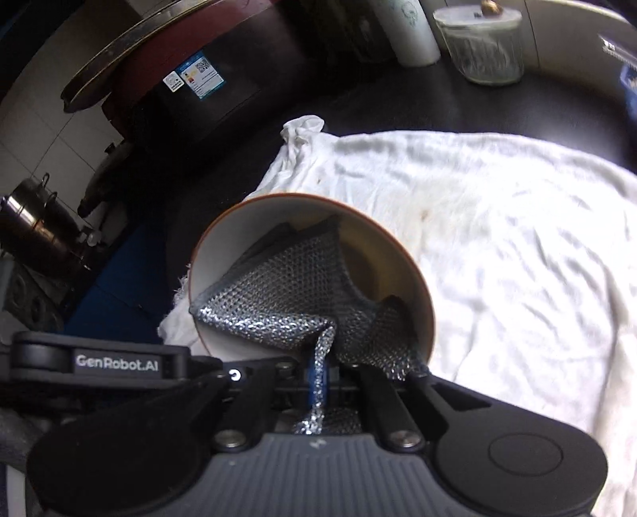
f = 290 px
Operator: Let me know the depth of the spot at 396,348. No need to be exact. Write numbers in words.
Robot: eleven centimetres
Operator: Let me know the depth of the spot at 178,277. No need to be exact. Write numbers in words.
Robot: thirty-two centimetres
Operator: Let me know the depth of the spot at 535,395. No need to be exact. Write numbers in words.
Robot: ten centimetres
